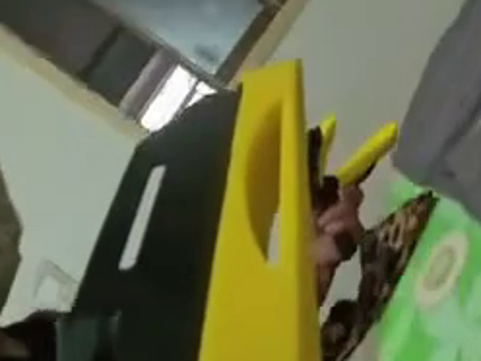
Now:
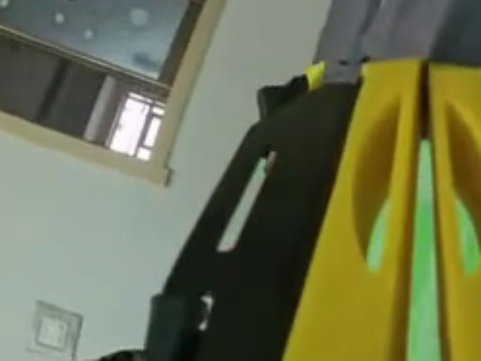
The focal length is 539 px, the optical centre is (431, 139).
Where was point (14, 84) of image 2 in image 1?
[68, 38]
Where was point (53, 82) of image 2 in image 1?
[103, 44]
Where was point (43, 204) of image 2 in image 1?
[73, 165]
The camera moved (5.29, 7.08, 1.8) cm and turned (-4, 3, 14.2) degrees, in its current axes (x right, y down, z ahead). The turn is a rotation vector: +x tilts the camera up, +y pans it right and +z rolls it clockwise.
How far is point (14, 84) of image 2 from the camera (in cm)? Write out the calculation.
Match in image 1: (68, 38)
Lens distortion: too large to triangulate
Estimated depth ~ 169.7 cm
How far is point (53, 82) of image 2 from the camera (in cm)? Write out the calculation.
Match in image 1: (103, 44)
Lens distortion: too large to triangulate
Estimated depth ~ 177.3 cm
